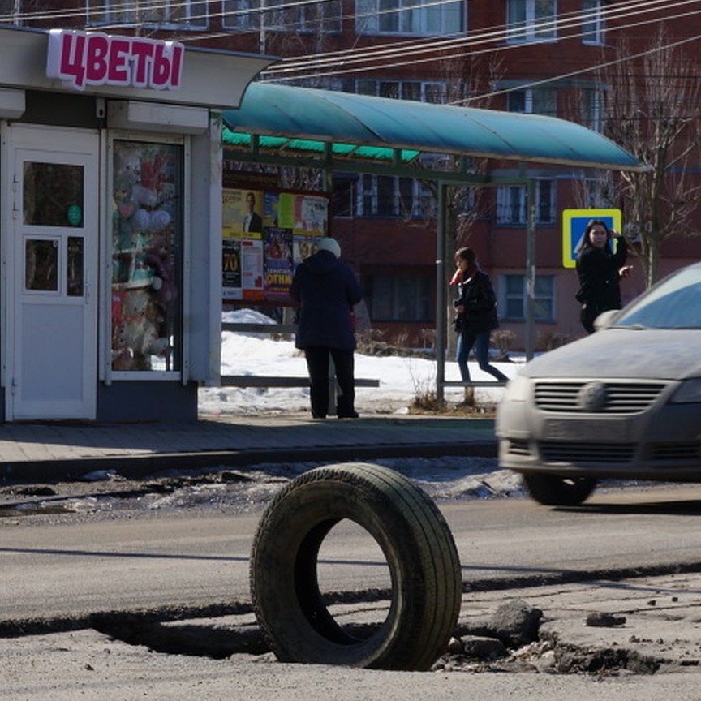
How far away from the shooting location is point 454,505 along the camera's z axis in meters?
13.5

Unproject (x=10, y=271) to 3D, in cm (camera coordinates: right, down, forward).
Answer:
(-314, -73, 1810)

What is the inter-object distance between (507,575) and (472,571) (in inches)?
8.3

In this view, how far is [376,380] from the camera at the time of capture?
2179 cm

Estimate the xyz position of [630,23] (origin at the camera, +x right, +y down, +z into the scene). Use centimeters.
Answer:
(880, -1028, 6164)

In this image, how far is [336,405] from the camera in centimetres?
2087

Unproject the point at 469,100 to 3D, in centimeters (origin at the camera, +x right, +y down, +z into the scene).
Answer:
(362, -763, 5974)

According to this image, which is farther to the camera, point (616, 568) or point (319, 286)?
point (319, 286)

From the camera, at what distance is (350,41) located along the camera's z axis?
61.2 meters

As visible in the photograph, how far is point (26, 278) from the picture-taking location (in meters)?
18.3

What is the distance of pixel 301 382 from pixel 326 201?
2363mm

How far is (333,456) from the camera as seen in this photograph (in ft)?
54.3

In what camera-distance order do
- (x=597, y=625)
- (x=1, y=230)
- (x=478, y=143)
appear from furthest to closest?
(x=478, y=143), (x=1, y=230), (x=597, y=625)

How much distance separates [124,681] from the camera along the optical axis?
21.0 feet

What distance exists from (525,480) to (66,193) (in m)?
7.06

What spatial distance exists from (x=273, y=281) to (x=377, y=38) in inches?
1632

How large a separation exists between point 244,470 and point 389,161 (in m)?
8.78

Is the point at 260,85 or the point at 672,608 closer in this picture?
the point at 672,608

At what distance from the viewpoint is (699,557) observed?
32.5 feet

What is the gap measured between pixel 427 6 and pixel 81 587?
54080 millimetres

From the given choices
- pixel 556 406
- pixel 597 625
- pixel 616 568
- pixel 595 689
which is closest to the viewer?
pixel 595 689

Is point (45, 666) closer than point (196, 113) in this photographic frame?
Yes

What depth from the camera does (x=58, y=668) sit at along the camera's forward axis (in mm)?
6673
